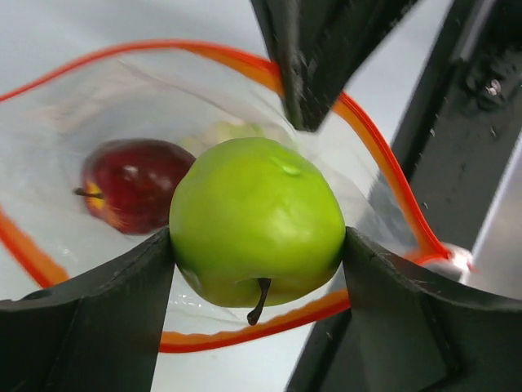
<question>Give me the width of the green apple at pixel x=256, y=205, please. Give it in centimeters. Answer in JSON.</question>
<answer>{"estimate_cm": 7.1}</answer>
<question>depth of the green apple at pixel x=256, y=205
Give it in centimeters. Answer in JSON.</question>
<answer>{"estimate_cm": 11.4}</answer>
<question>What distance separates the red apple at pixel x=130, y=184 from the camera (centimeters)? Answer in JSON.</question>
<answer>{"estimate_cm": 21.2}</answer>
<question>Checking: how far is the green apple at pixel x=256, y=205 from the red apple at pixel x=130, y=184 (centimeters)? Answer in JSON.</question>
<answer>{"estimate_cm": 13.1}</answer>
